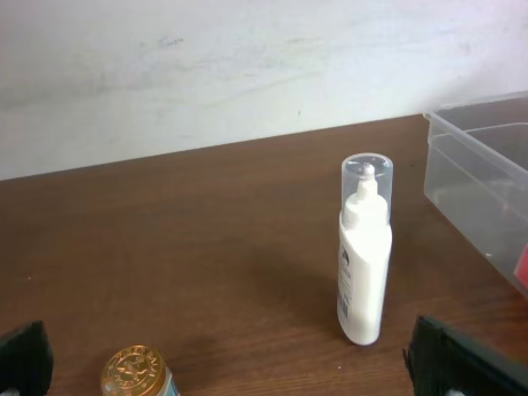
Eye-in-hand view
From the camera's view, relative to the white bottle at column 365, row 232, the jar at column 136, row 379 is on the left.
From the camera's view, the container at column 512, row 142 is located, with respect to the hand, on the right.
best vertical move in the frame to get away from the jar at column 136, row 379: up
